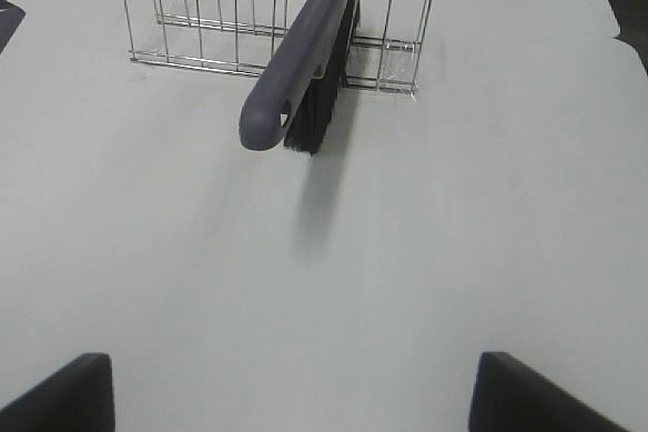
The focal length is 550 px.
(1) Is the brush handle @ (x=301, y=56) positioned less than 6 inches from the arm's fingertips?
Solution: no
